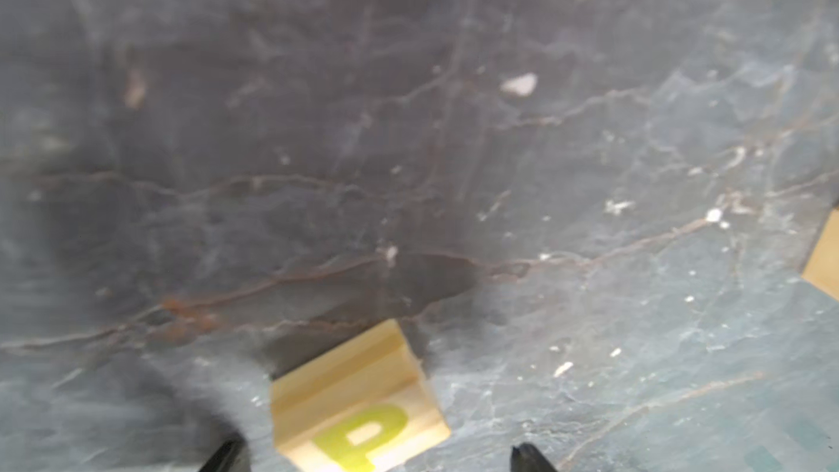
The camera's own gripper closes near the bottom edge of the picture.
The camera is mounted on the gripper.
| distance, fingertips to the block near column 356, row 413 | 1.1 inches |
